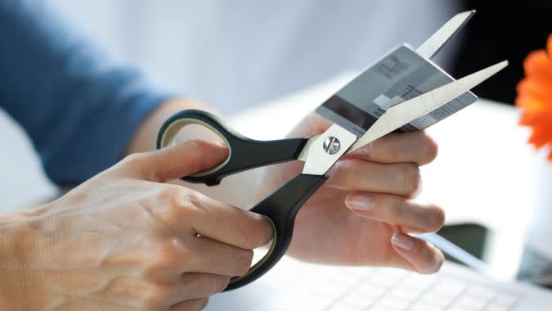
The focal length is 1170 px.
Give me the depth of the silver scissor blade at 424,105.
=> 58.5 cm
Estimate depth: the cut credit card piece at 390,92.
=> 58.8 cm
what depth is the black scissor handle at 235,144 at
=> 63.5 cm
